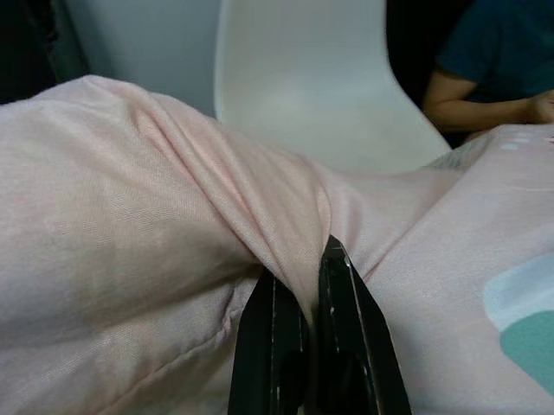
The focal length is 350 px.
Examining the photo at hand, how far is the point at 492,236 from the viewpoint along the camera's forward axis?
106 millimetres

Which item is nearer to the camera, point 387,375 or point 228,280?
point 387,375

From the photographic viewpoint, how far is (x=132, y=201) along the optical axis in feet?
0.247

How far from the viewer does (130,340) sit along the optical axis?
76mm

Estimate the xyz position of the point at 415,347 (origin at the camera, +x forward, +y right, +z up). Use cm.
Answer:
(9.3, 3.6, -3.7)

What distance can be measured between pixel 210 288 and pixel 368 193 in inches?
2.60

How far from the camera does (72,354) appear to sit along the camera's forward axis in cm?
7.2

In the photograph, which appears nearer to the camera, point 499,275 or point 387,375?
point 387,375

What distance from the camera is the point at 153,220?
2.94 inches

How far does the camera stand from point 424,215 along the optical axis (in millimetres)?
117

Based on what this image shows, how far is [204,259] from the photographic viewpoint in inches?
3.22

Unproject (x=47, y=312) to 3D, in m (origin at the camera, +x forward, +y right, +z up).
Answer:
(0.066, -0.044, -0.020)

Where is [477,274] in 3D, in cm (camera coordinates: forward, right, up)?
(9.9, 5.5, -1.9)

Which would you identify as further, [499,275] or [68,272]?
[499,275]

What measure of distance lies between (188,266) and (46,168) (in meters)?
0.037

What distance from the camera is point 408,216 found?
0.385ft

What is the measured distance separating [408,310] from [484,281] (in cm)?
2.3

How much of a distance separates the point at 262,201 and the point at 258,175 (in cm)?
1.1

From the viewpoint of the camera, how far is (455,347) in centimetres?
9.1
